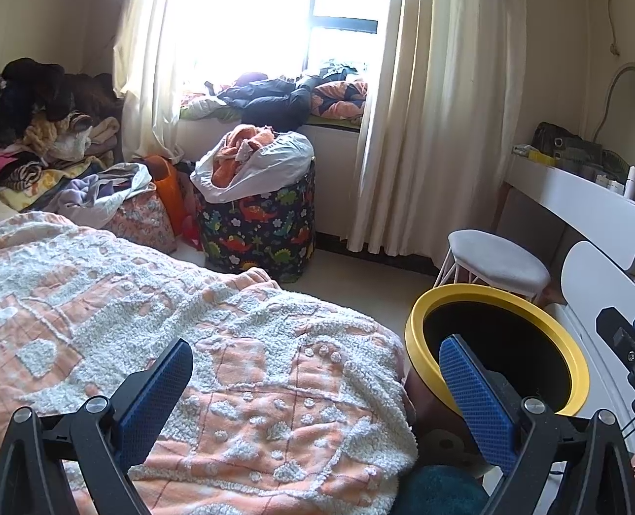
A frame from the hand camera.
Between the surface at x=171, y=445 and the orange-and-white blanket at x=125, y=321, the one that lies farther from the camera is the orange-and-white blanket at x=125, y=321.
From the lens, the surface at x=519, y=305 is about 0.398 m away.
Judging by eye, the surface at x=257, y=148 is 1.068 m from the camera.
